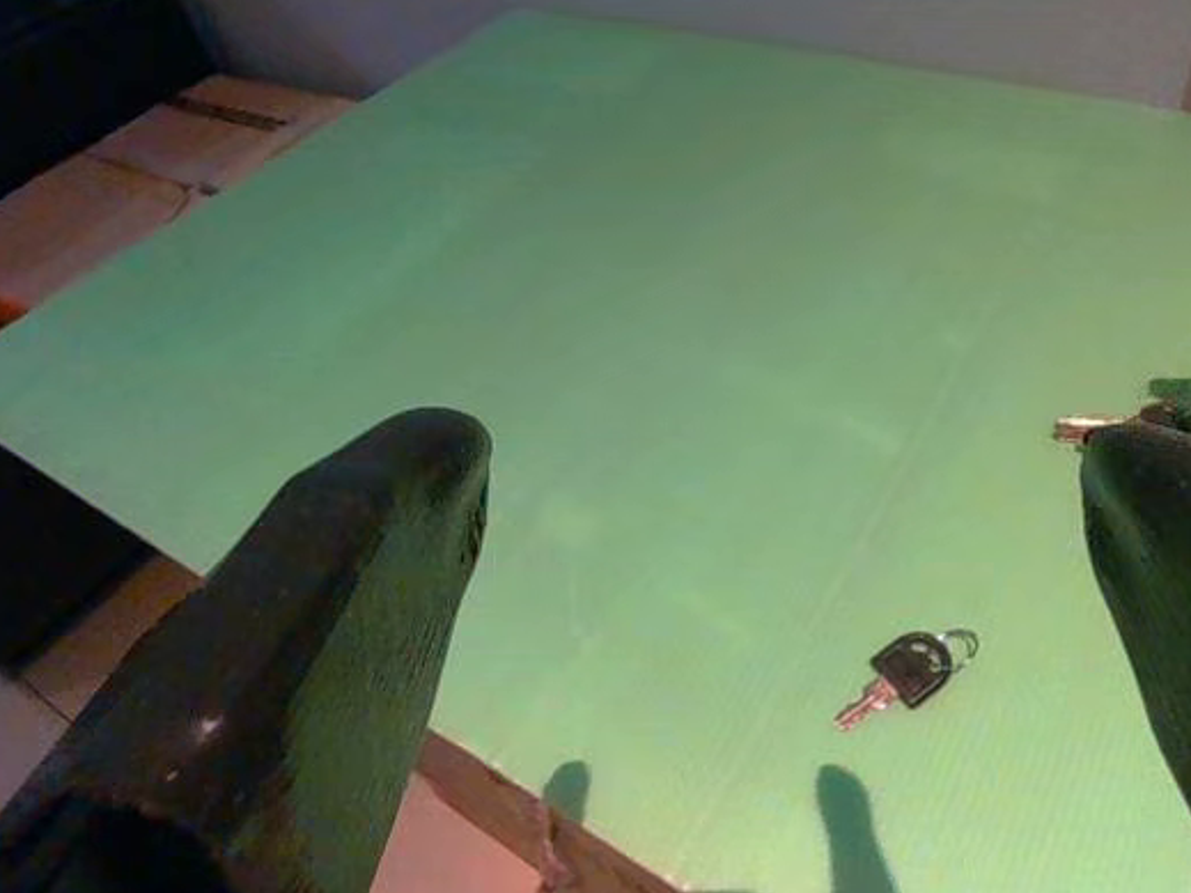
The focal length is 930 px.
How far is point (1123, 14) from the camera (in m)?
0.487
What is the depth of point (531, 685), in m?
0.298
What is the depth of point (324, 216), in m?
0.505
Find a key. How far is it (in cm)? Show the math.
Pixel: (916, 664)
Edges: (839, 725), (962, 629)
Size in pixels = √((962 - 839)² + (725 - 629)²) = 156 px
True size ≈ 5.2 cm
Depth = focal length · true size / size in pixels = 930 · 5.2 / 156 = 31.0 cm
